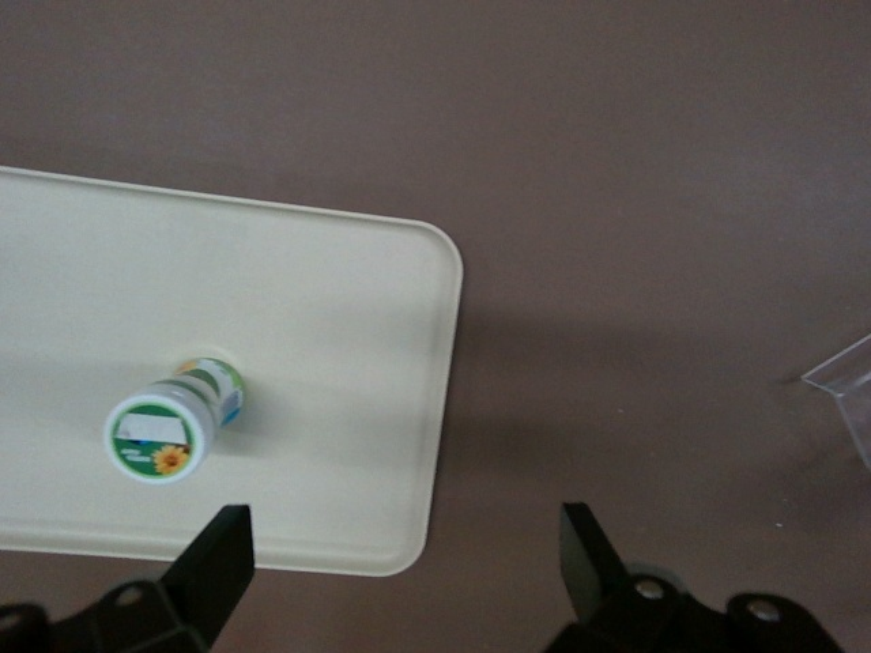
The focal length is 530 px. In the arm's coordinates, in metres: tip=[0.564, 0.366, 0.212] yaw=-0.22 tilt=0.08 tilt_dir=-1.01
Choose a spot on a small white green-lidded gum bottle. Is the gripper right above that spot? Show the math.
Small white green-lidded gum bottle: pixel (158, 434)
Where the gripper would land: (410, 344)
Gap right in the image ≈ -0.139 m
Gap up in the image ≈ -0.026 m
Image right, in the arm's axes = (cos(yaw), sin(yaw)) = (cos(-0.22), sin(-0.22)) = (0.976, -0.218)
Image up, in the arm's axes = (-sin(yaw), cos(yaw)) = (0.218, 0.976)
Move = gap right · image right + gap up · image up = -0.139 · (0.976, -0.218) + (-0.026) · (0.218, 0.976) = (-0.141, 0.005) m
Goal = tip + move = (0.564, 0.366) + (-0.141, 0.005) = (0.423, 0.371) m
Length of the move = √((-0.141)² + 0.005²) = 0.141 m
Lined up (within 0.02 m)? 0.141 ≥ 0.02, so no
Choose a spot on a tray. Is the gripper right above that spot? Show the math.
Tray: pixel (128, 279)
Where the gripper would land: (410, 344)
Gap right in the image ≈ -0.189 m
Gap up in the image ≈ 0.053 m
Image right, in the arm's axes = (cos(yaw), sin(yaw)) = (cos(-0.22), sin(-0.22)) = (0.976, -0.218)
Image up, in the arm's axes = (-sin(yaw), cos(yaw)) = (0.218, 0.976)
Move = gap right · image right + gap up · image up = -0.189 · (0.976, -0.218) + 0.053 · (0.218, 0.976) = (-0.173, 0.093) m
Goal = tip + move = (0.564, 0.366) + (-0.173, 0.093) = (0.391, 0.459) m
Length of the move = √((-0.173)² + 0.093²) = 0.196 m
Lined up (within 0.02 m)? 0.196 ≥ 0.02, so no
